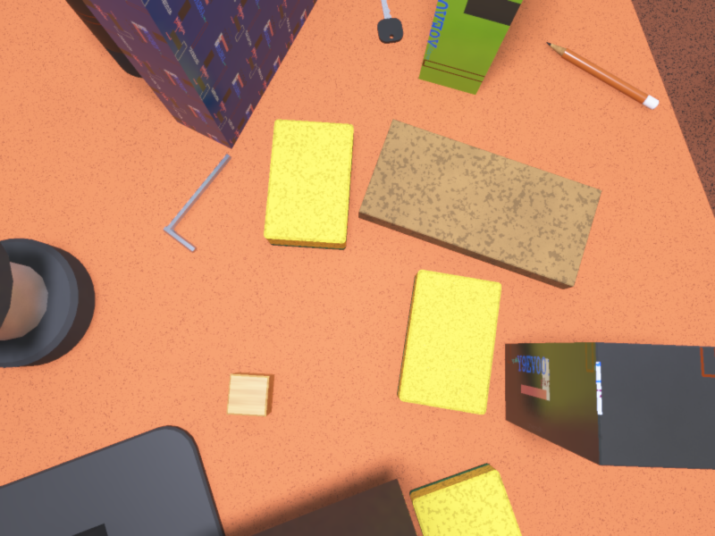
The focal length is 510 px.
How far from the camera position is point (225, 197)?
44.7 centimetres

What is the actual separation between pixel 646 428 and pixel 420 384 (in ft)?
0.55

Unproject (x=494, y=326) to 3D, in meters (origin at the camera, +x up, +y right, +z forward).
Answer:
(-0.047, 0.109, 0.407)

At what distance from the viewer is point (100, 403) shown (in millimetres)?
419

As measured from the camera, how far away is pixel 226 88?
38.9 centimetres

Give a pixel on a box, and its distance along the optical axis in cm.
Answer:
(617,400), 26.5 cm

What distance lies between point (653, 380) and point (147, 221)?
393 millimetres

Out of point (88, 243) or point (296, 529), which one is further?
point (88, 243)

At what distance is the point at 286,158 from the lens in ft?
1.38

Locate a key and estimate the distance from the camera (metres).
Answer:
(389, 27), 0.469 metres

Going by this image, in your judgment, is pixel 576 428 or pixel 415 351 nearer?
pixel 576 428

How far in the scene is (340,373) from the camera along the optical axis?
1.395ft

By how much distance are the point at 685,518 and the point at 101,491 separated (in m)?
0.47

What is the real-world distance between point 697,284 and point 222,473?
431 millimetres

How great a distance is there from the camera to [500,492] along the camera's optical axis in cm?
38.6

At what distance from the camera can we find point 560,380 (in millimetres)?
313

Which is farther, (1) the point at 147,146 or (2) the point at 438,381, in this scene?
(1) the point at 147,146

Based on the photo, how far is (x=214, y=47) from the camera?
0.34 metres

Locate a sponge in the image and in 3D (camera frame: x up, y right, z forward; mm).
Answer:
(450, 342), at (-59, 73, 404)

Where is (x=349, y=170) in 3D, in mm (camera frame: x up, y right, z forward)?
(80, -6, 420)
